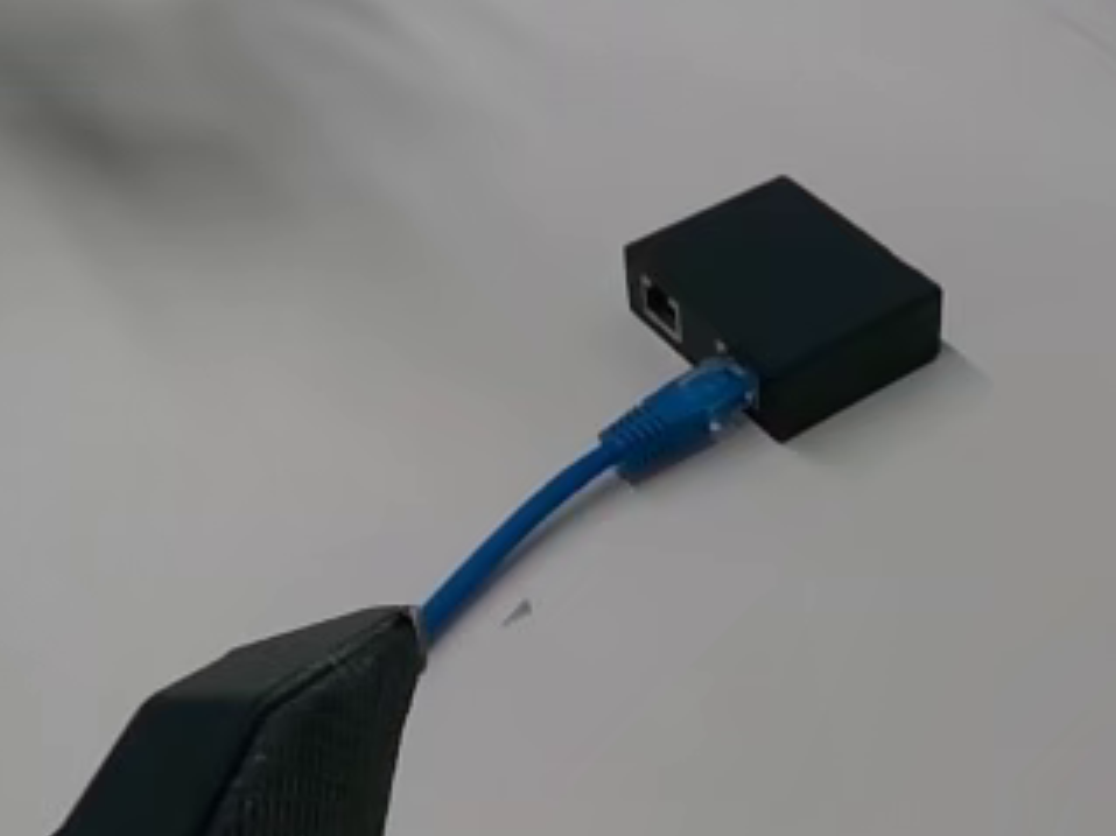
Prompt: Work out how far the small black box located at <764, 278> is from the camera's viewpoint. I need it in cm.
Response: Depth: 28.8 cm.

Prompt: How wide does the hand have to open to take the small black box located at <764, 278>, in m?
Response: I'd put it at 0.055 m.

